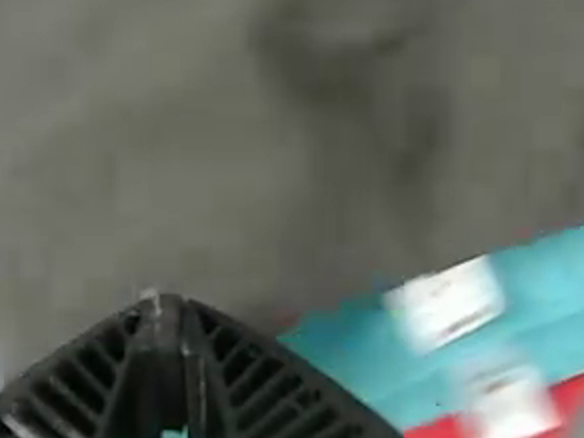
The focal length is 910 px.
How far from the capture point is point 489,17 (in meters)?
0.206

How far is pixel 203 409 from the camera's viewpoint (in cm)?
11.1

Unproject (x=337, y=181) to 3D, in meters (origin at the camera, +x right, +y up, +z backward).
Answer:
(0.009, 0.008, -0.192)

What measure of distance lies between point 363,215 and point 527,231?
3.4 cm

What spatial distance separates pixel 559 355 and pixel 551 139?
4.6 centimetres

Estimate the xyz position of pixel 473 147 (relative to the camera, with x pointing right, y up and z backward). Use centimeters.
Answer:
(3.9, 1.6, -19.9)

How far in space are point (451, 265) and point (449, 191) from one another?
16 mm

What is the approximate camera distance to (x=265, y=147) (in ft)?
0.620

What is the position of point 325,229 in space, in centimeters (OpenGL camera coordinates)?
(0.7, -0.2, -19.0)

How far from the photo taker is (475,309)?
194 mm

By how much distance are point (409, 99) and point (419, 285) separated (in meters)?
0.041

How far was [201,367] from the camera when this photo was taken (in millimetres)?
111

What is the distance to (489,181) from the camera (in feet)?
0.648

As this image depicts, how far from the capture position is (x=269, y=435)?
100 mm

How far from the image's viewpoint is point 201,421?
4.38 inches

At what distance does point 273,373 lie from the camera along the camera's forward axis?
0.368 feet
